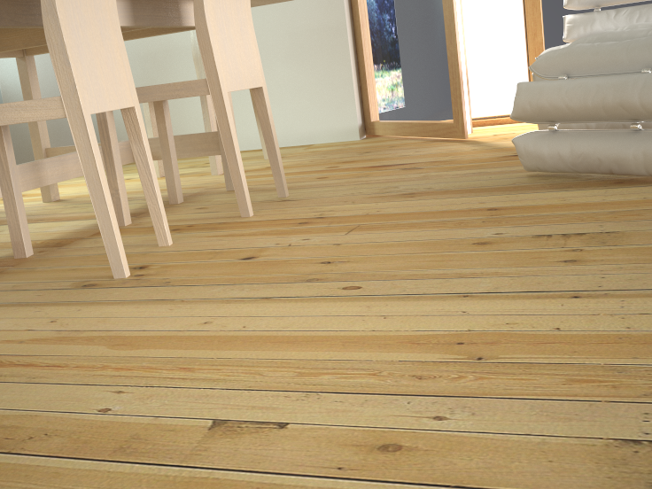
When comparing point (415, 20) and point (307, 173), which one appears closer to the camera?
point (307, 173)

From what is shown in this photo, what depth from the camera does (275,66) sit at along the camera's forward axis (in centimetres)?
444

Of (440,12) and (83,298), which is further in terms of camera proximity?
(440,12)

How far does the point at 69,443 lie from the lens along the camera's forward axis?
100 centimetres

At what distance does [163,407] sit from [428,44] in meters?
3.05

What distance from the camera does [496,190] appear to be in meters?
2.36

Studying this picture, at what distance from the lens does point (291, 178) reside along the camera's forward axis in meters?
3.18

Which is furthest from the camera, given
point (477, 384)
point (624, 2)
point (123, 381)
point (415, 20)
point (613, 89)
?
point (415, 20)

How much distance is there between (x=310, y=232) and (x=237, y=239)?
20cm

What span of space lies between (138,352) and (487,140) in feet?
8.63

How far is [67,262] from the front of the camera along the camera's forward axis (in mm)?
2095

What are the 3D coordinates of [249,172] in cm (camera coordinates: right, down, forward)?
(-35, -33, 356)

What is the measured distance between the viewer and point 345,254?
181 cm

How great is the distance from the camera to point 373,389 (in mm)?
1058

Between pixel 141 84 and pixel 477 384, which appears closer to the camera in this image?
pixel 477 384

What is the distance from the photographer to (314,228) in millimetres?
2136

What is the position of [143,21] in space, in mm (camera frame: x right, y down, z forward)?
(-589, -717, 2486)

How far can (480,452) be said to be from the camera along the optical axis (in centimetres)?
86

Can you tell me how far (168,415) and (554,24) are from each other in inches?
141

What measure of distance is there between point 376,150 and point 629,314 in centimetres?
266

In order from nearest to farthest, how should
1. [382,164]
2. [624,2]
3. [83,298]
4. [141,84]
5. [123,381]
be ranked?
1. [123,381]
2. [83,298]
3. [382,164]
4. [624,2]
5. [141,84]

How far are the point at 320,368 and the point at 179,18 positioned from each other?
74.0 inches

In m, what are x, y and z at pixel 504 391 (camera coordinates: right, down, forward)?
(0.22, 0.19, 1.00)
